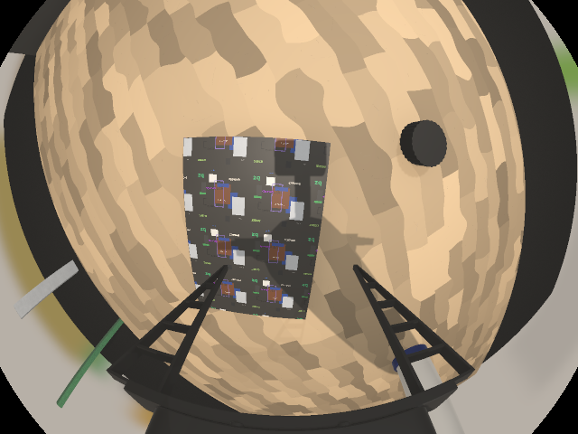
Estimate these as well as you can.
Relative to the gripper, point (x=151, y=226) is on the left.
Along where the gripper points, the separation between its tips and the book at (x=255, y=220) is 6.4 cm.
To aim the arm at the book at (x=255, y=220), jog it 3.8 cm to the left and 2.1 cm up.
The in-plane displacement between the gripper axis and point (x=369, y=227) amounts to 9.6 cm to the right and 0.8 cm up.
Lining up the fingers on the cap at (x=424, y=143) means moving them 14.1 cm to the right and 11.1 cm up.
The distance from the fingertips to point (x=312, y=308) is 15.1 cm.
